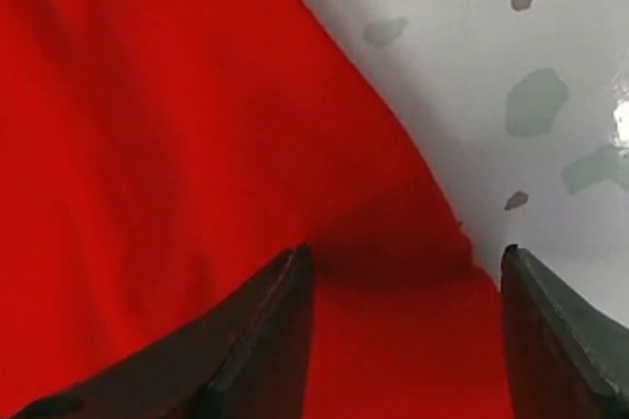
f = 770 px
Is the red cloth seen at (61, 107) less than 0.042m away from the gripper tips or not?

Nope.

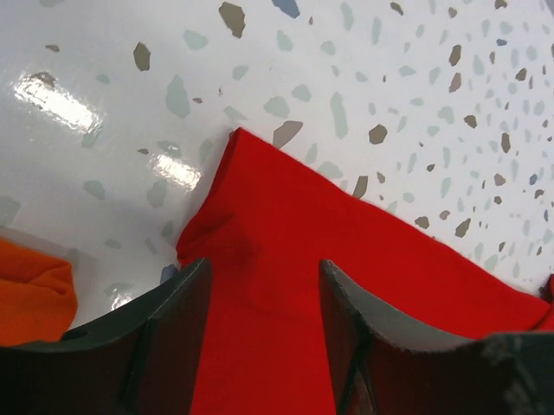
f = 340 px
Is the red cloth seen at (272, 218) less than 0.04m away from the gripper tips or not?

Nope.

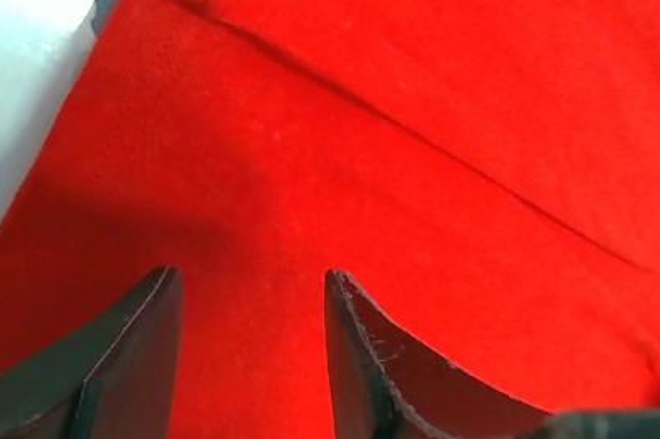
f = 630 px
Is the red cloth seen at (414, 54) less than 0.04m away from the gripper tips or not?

Nope.

